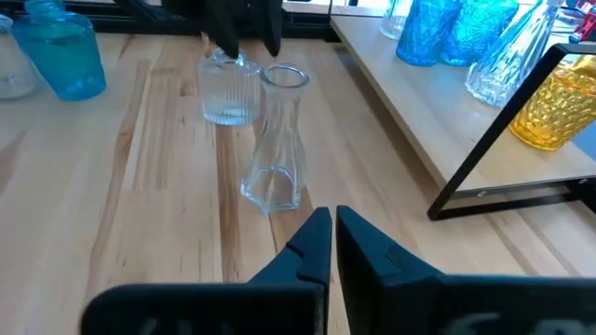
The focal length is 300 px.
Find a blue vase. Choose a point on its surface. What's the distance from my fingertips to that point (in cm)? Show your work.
Where the fingertips would meet: at (333, 218), depth ≈ 10.9 cm
Blue vase: at (433, 13), depth ≈ 39.5 cm
Ahead = object depth − fingertip depth = 39.5 − 10.9 = 28.6 cm
Right of the fingertips ≈ 16.1 cm
Down from the fingertips ≈ -22.2 cm
Straight-line distance = √(ahead² + right² + down²) = √(28.6² + 16.1² + (-22.2)²) = 39.6 cm
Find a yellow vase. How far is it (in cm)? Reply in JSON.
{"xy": [557, 112], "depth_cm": 30.8}
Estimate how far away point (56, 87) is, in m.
0.34
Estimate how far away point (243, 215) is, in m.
0.28
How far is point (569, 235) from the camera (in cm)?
31.1
